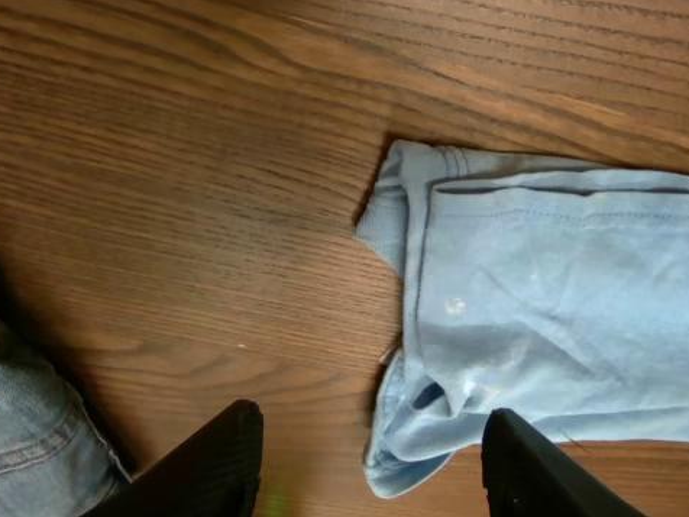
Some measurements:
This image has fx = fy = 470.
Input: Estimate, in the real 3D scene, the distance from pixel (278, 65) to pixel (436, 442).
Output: 8.5 inches
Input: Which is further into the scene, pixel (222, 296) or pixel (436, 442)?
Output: pixel (436, 442)
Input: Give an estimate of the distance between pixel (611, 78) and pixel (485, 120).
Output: 1.9 inches
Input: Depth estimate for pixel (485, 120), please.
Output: 7.0 inches
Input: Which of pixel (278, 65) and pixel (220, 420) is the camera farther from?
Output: pixel (278, 65)
